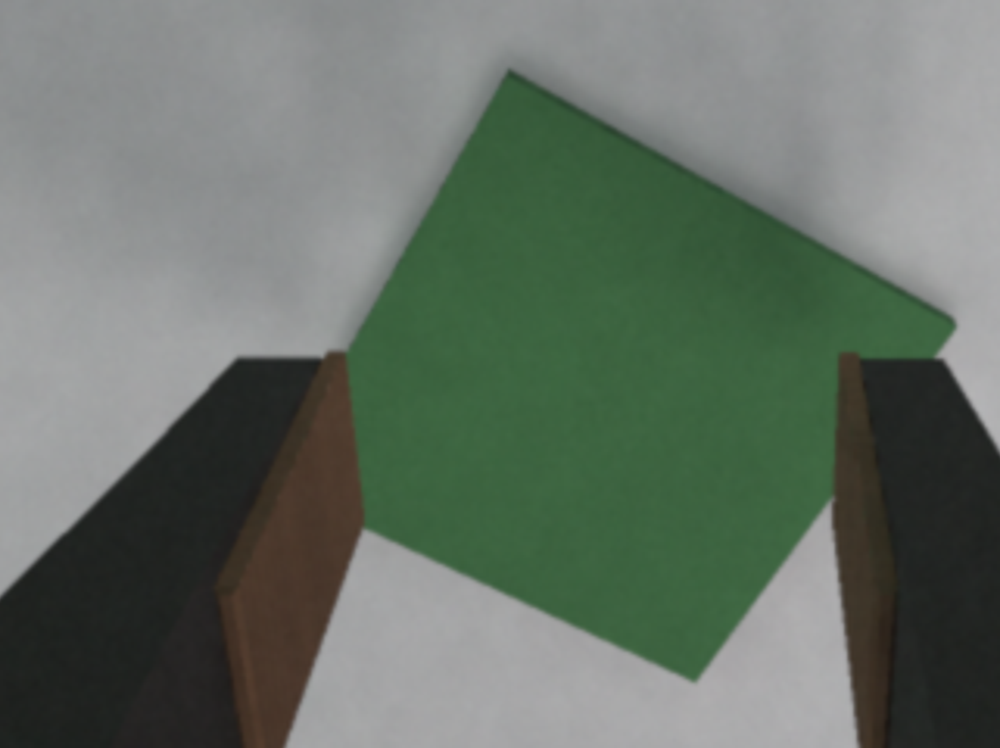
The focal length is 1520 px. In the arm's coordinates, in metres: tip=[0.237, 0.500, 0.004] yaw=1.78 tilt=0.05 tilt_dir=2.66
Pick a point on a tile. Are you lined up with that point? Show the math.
Tile: pixel (612, 381)
Going straight down, the gripper lands at: (605, 324)
Error right in the image ≈ 0.001 m
Error up in the image ≈ -0.007 m
Image right, in the arm's axes = (cos(yaw), sin(yaw)) = (cos(1.78), sin(1.78)) = (-0.208, 0.978)
Image up, in the arm's axes = (-sin(yaw), cos(yaw)) = (-0.978, -0.208)
Move = error right · image right + error up · image up = 0.001 · (-0.208, 0.978) + (-0.007) · (-0.978, -0.208) = (0.007, 0.002) m
Target = tip + move = (0.237, 0.500) + (0.007, 0.002) = (0.244, 0.502) m
Distance to move = √(0.007² + 0.002²) = 0.007 m
Lined up (within 0.02 m)? 0.007 < 0.02, so yes
